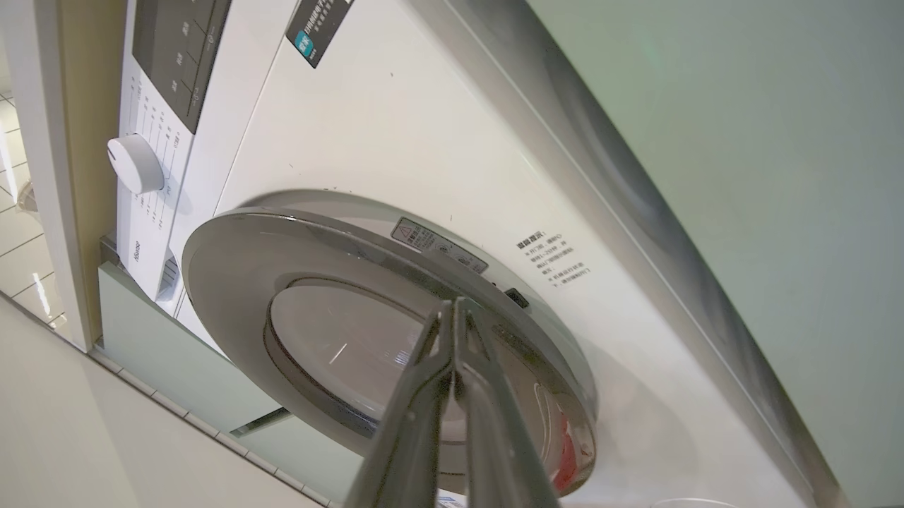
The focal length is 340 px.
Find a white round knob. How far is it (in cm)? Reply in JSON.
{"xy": [134, 164], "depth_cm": 30.4}
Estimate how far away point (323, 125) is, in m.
0.226
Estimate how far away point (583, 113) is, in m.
0.193
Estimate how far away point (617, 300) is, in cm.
23.6
